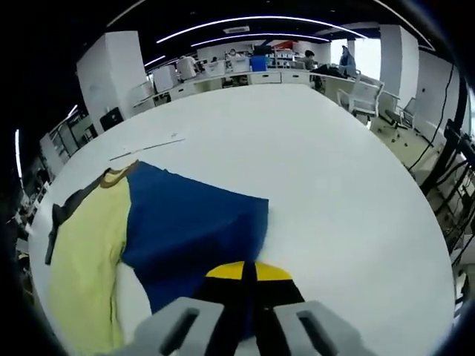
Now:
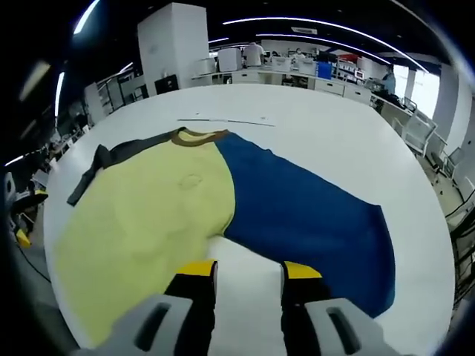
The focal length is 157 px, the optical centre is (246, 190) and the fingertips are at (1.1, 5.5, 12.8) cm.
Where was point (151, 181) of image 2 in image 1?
[87, 227]
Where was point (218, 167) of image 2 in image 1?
[125, 201]
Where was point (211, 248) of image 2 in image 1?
[120, 271]
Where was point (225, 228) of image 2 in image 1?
[123, 252]
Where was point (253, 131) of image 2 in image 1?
[161, 153]
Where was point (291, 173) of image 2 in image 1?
[181, 188]
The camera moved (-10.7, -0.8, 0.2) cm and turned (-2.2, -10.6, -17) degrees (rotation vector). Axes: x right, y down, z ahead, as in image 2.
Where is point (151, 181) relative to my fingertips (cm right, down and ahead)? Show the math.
In image 1: (87, 227)
Lens distortion: too large to triangulate
Estimated depth ≈ 21.5 cm
Right of the camera ≈ -15.1 cm
Down from the camera ≈ -1.4 cm
From the fingertips = (right, down, depth) - fingertips = (-15.1, -1.4, 21.5) - (1.1, 5.5, 12.8) = (-16.2, -6.9, 8.7) cm
Between the fingers? no
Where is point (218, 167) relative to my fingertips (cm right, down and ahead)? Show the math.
In image 1: (125, 201)
Lens distortion: too large to triangulate
Estimated depth ≈ 22.2 cm
Right of the camera = (x - centre x) · depth / focal length = (218 - 246) · 22.2 / 157 = -4.0 cm
Down from the camera = (y - centre y) · depth / focal length = (167 - 190) · 22.2 / 157 = -3.3 cm
From the fingertips = (right, down, depth) - fingertips = (-4.0, -3.3, 22.2) - (1.1, 5.5, 12.8) = (-5.1, -8.8, 9.4) cm
Between the fingers? no
